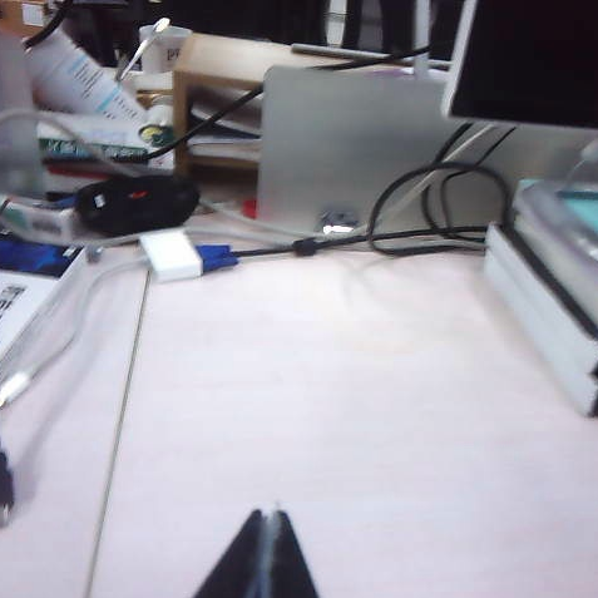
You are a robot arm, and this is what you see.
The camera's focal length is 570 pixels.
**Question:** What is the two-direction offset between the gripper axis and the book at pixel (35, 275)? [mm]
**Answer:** Move the gripper 211 mm to the left and 112 mm down.

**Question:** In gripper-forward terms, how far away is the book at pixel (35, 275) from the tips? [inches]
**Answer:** The book at pixel (35, 275): 12.6 in.

